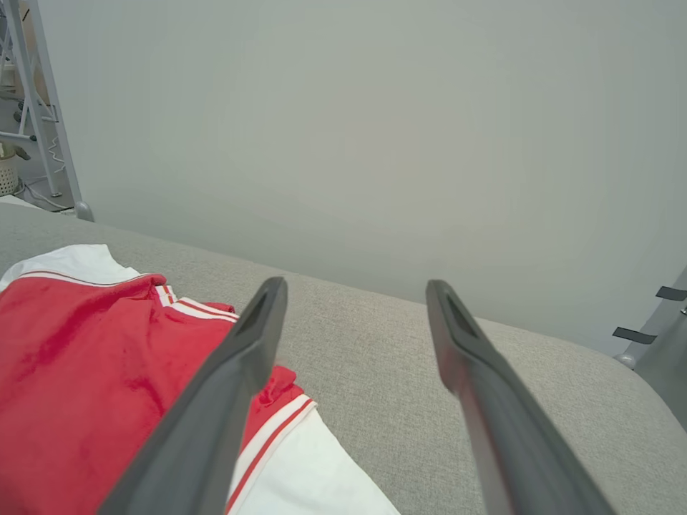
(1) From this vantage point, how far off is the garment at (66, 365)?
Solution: 9.6 inches
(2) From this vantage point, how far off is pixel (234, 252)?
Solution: 29.4 inches
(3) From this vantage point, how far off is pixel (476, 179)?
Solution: 21.4 inches
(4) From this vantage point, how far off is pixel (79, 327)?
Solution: 11.0 inches
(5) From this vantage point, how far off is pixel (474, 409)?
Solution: 2.8 inches
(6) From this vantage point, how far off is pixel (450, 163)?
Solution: 21.4 inches
